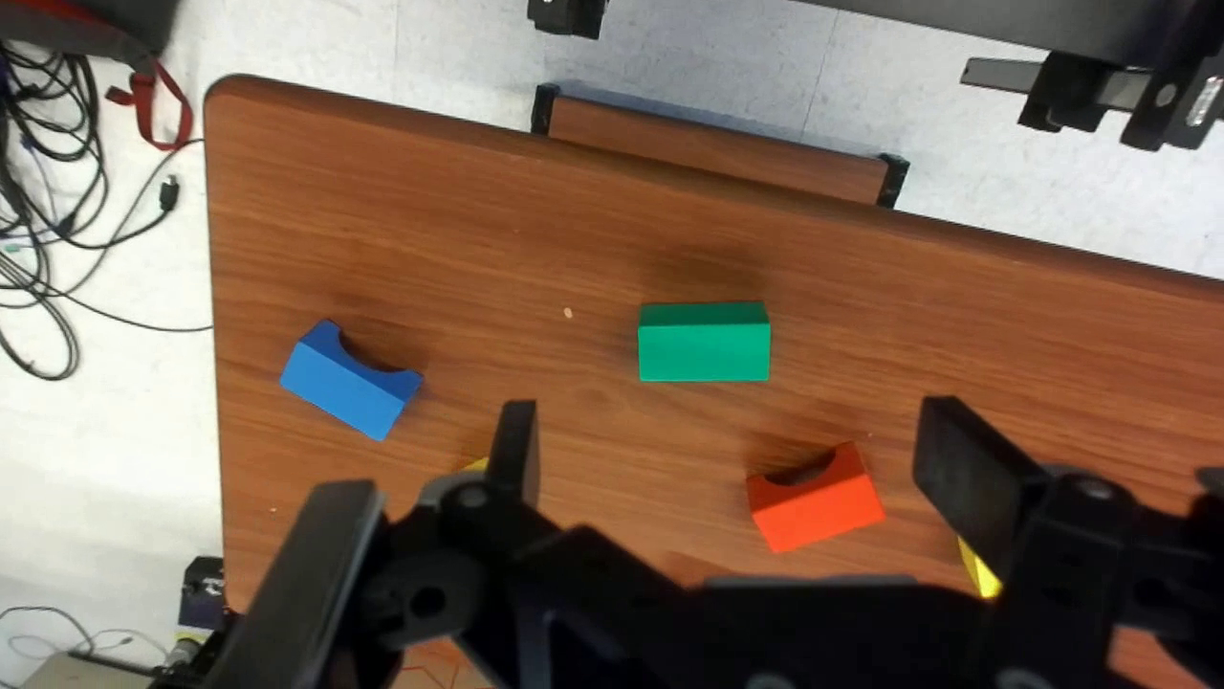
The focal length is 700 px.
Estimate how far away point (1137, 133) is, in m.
0.292
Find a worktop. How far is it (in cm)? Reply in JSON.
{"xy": [431, 219], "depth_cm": 34.7}
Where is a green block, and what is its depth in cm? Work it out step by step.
Location: (705, 342)
Edges: (638, 342), (771, 342)
Span in pixels = 771 − 638 = 133 px
Real span ≈ 6.0 cm
Distance from the camera = focal length × real span / span in pixels = 700 × 6.0 / 133 = 31.6 cm
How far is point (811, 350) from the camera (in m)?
0.349
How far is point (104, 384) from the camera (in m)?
1.334
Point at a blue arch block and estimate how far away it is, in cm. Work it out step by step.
Location: (343, 386)
Edges: (295, 347), (401, 411)
Span in pixels = √((401 − 295)² + (411 − 347)²) = 124 px
Real span ≈ 6.1 cm
Distance from the camera = focal length × real span / span in pixels = 700 × 6.1 / 124 = 34.4 cm
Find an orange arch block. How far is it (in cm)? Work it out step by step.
Location: (818, 503)
Edges: (753, 520), (872, 478)
Span in pixels = √((872 − 753)² + (520 − 478)²) = 126 px
Real span ≈ 6.1 cm
Distance from the camera = focal length × real span / span in pixels = 700 × 6.1 / 126 = 33.9 cm
